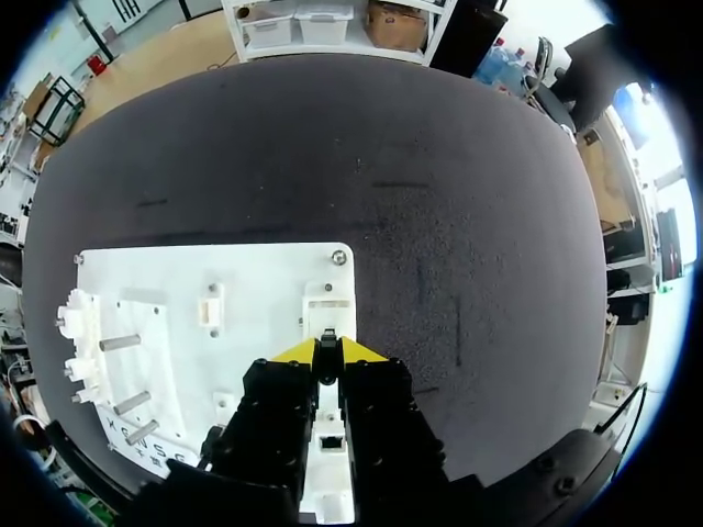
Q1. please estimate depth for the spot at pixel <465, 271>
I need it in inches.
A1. The camera is 6.4 inches from the spot at pixel <465, 271>.

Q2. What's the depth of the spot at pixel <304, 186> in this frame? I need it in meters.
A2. Estimated at 0.163 meters.

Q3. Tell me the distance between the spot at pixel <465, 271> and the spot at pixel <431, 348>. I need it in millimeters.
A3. It comes to 64 millimeters.

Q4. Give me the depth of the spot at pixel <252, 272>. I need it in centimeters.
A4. Somewhere near 14.4 centimeters.

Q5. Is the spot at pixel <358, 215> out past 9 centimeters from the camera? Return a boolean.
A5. True

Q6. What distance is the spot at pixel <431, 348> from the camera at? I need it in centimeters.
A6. Somewhere near 15.1 centimeters.

